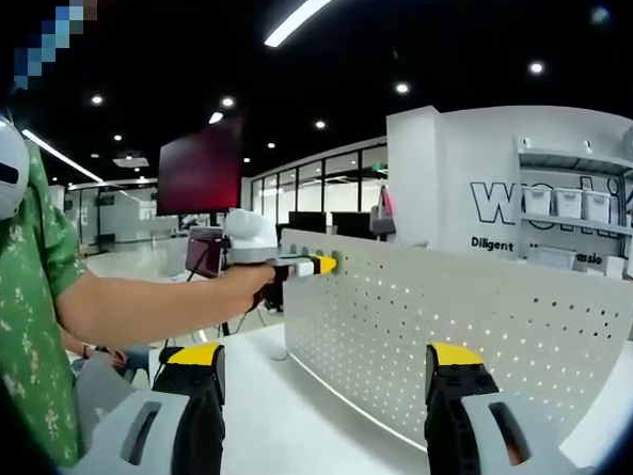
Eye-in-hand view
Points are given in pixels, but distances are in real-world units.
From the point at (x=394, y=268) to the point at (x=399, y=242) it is 2.52 metres.
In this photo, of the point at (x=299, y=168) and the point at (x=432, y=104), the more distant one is the point at (x=299, y=168).
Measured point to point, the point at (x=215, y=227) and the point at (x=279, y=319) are 1.83 metres apart.
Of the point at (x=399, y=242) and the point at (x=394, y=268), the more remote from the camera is the point at (x=399, y=242).
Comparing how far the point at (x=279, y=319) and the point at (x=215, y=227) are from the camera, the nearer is the point at (x=215, y=227).
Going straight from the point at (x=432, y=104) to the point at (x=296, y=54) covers 1.85 metres.
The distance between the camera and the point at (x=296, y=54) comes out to 1.98 metres.
